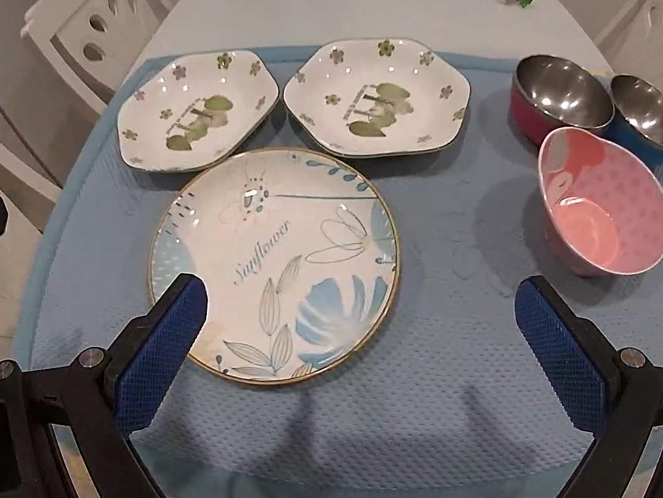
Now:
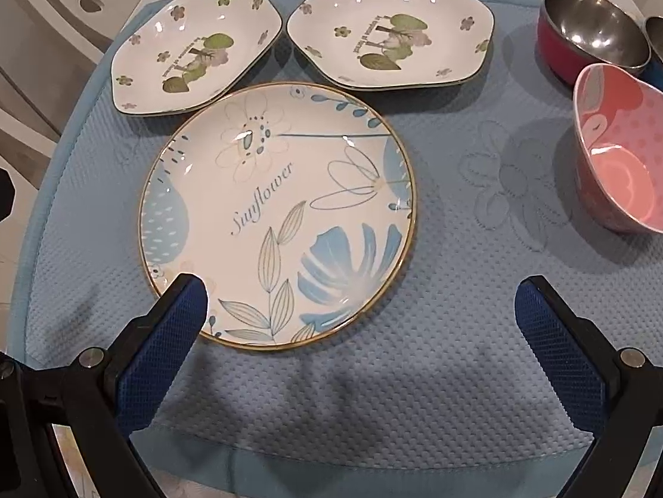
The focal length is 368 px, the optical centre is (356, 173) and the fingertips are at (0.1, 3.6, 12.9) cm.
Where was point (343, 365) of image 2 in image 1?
[337, 399]
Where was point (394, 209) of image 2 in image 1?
[380, 263]
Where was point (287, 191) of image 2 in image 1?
[284, 246]
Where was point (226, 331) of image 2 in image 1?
[232, 368]
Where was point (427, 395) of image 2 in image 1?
[413, 424]
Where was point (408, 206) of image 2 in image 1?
[393, 260]
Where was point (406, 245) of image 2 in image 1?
[392, 293]
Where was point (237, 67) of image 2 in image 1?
[237, 131]
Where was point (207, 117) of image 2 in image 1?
[211, 177]
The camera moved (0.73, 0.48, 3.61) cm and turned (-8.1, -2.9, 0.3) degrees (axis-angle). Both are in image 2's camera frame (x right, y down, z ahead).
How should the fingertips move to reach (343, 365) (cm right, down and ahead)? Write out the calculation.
Same point in image 1: (337, 399)
Lens distortion: too large to triangulate
Depth ≈ 21.3 cm
Right of the camera ≈ -0.8 cm
Down from the camera ≈ 12.3 cm
From the fingertips = (right, down, depth) − fingertips = (-0.8, 12.3, 21.3) − (0.1, 3.6, 12.9) = (-0.9, 8.7, 8.4) cm
Between the fingers? no
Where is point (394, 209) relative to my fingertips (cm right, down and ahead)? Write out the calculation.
Same point in image 1: (380, 263)
Lens distortion: small
With the camera's turn undone = (380, 263) rotated by (8.1, 2.9, -0.3) degrees = (398, 209)
Disparity in x = 398 − 394 = 4 px, too small to triangulate
Depth ≈ 24.3 cm
Right of the camera = (x − centre x) × depth ÷ focal length = (394 − 356) × 24.3 ÷ 368 = 2.5 cm
Down from the camera = (y − centre y) × depth ÷ focal length = (209 − 173) × 24.3 ÷ 368 = 2.4 cm
From the fingertips = (right, down, depth) − fingertips = (2.5, 2.4, 24.3) − (0.1, 3.6, 12.9) = (2.4, -1.2, 11.4) cm
Between the fingers? no
